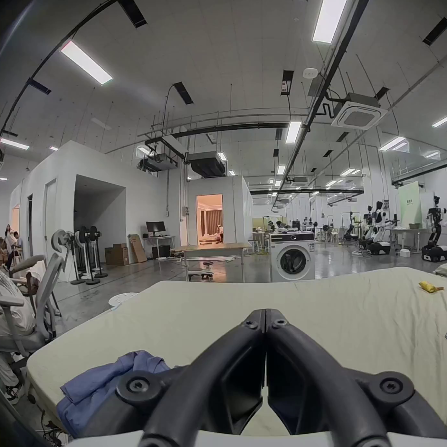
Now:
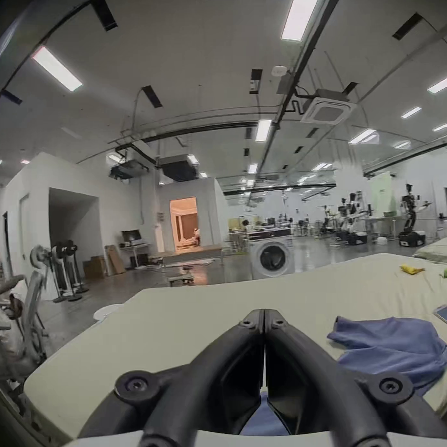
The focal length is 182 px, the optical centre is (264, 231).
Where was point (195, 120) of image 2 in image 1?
[225, 119]
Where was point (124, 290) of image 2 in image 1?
[144, 278]
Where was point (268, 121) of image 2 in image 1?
[298, 123]
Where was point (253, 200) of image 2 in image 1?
[280, 201]
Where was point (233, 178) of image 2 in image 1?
[261, 178]
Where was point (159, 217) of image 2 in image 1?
[185, 211]
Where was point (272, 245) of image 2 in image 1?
[294, 248]
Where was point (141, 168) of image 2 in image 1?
[170, 162]
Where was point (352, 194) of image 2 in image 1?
[379, 203]
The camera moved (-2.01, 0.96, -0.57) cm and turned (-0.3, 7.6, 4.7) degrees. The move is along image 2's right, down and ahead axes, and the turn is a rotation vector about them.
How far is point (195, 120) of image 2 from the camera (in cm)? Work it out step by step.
Same point in image 1: (225, 119)
Lens distortion: too large to triangulate
Estimated depth ≈ 565.9 cm
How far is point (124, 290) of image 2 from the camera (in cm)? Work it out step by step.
Same point in image 1: (144, 278)
Lens distortion: too large to triangulate
Estimated depth ≈ 285.0 cm
